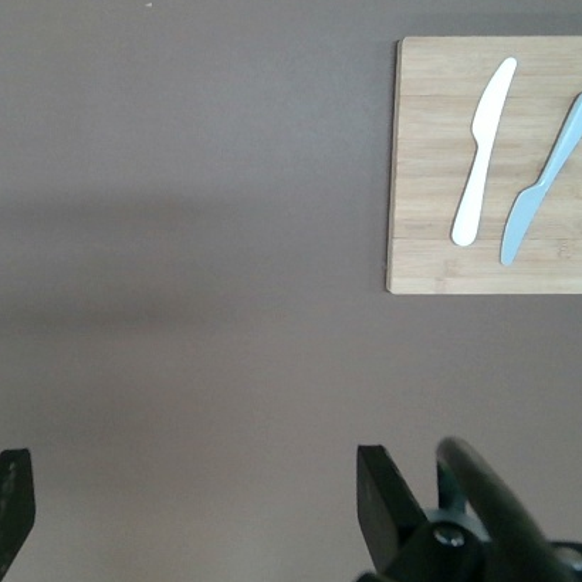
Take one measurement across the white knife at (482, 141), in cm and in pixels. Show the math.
Real size ≈ 16.8 cm
Opposite edges: (459, 245), (501, 62)
Size in pixels = √((501 - 459)² + (245 - 62)²) = 188 px
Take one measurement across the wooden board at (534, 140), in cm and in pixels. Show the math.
Real size ≈ 23.7 cm
Opposite edges: (534, 37), (534, 293)
Size in pixels = 293 - 37 = 256 px
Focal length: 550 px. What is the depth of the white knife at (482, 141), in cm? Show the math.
Distance from the camera = focal length × real size / size in pixels = 550 × 16.8 / 188 = 49.1 cm
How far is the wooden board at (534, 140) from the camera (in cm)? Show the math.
Distance from the camera = focal length × real size / size in pixels = 550 × 23.7 / 256 = 50.9 cm
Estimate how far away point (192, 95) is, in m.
0.51
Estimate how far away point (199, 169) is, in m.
0.52
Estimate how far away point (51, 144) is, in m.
0.52
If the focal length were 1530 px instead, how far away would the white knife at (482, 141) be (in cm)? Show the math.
Distance from the camera = focal length × real size / size in pixels = 1530 × 16.8 / 188 = 136.7 cm
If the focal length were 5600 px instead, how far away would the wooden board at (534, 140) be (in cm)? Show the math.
Distance from the camera = focal length × real size / size in pixels = 5600 × 23.7 / 256 = 518.4 cm
